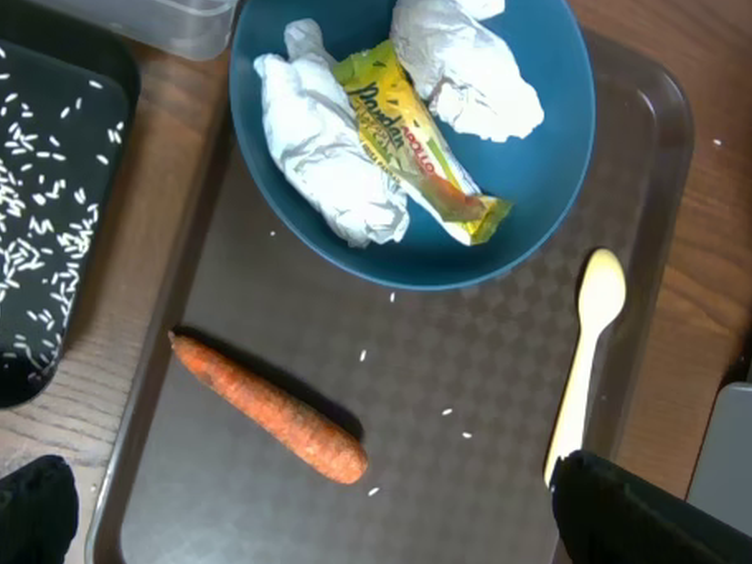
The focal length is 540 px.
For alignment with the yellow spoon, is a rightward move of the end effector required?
Yes.
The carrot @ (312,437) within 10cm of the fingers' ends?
No.
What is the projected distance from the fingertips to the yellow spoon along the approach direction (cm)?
Estimated 24.1cm.
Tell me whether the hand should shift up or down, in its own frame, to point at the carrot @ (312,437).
It's down.
